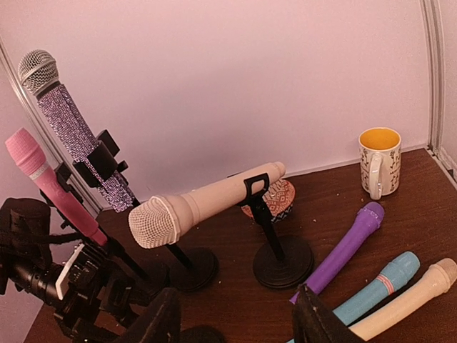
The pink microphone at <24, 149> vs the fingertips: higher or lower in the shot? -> The pink microphone at <24, 149> is higher in the shot.
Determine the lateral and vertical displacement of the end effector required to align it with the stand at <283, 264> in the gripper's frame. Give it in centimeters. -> Move the gripper 8.7 cm to the right and 22.2 cm down.
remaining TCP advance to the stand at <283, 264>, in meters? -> I'd say 0.234 m.
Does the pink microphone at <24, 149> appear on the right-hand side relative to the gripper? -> no
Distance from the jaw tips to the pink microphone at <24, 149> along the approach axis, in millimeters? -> Looks like 168 mm.
